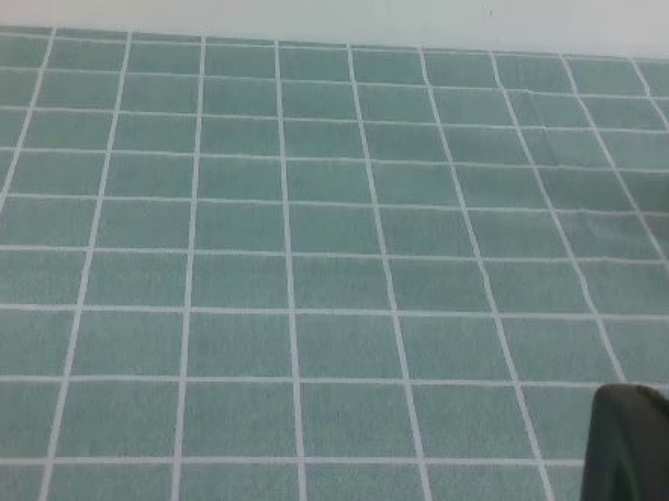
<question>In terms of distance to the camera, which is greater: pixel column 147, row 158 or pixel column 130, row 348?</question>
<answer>pixel column 147, row 158</answer>
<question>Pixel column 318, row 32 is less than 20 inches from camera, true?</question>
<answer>nope</answer>
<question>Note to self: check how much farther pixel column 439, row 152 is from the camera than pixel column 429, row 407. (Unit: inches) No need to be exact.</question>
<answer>6 inches</answer>
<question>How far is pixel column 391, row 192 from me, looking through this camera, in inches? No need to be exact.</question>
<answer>20 inches</answer>
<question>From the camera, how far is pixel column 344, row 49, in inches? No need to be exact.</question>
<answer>25 inches</answer>
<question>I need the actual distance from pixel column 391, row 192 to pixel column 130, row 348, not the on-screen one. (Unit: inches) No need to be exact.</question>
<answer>7 inches</answer>
